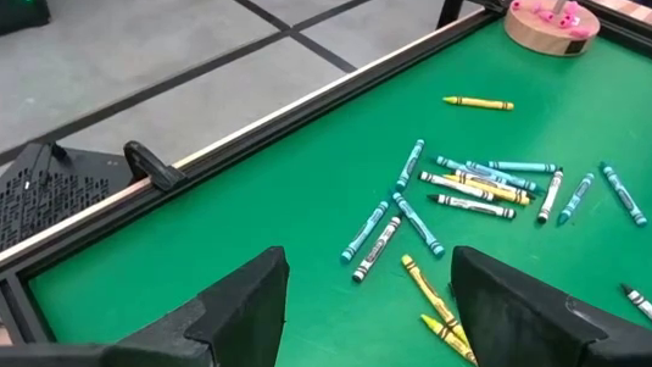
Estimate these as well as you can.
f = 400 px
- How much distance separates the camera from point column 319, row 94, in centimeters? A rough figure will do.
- 48 cm
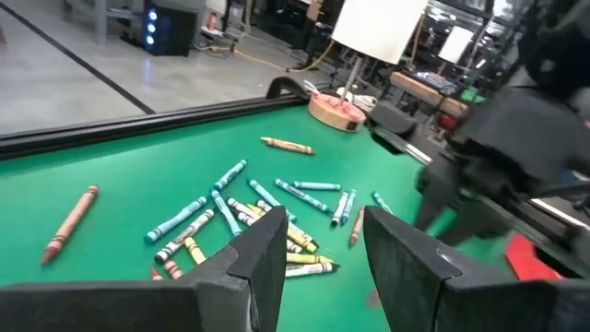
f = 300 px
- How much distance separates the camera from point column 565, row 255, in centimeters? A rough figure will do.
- 19 cm
